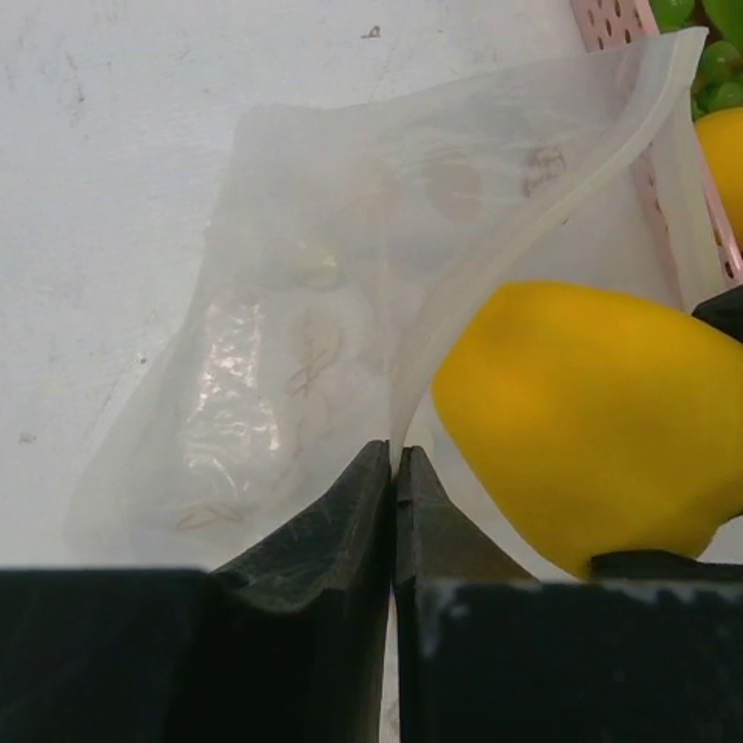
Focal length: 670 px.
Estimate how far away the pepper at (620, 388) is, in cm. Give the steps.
Real span: about 6.0 cm
Edges: (611, 291), (636, 550)
Span in pixels = sqrt((636 - 611)^2 + (550 - 291)^2) = 260 px
Depth = focal length * real span / span in pixels = 670 * 6.0 / 260 = 15.5 cm
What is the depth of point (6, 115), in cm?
35.4
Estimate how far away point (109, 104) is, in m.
0.36
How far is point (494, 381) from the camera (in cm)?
16.9
